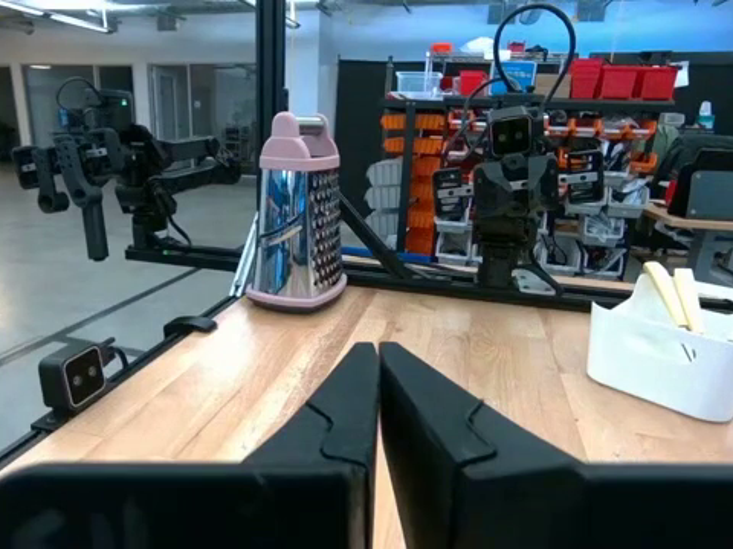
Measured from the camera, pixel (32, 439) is 37 centimetres away.
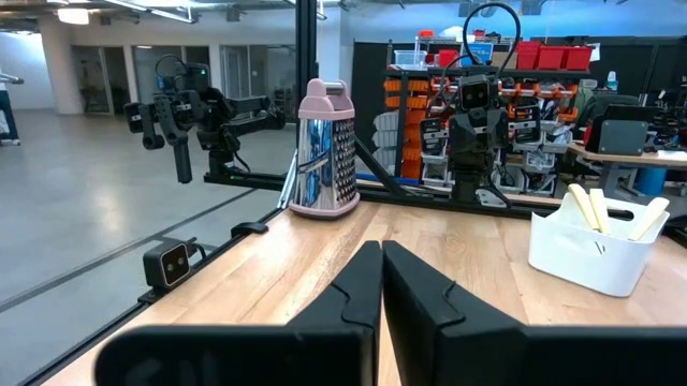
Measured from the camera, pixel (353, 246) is 57 centimetres away.
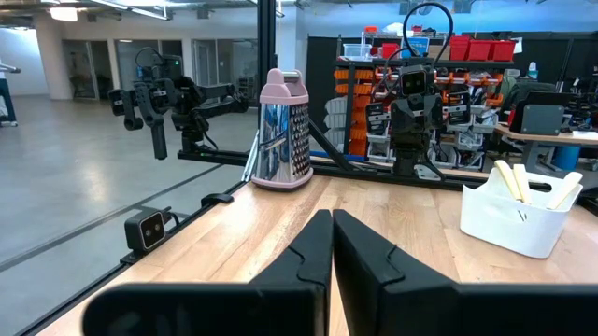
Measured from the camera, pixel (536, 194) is 55 centimetres away.
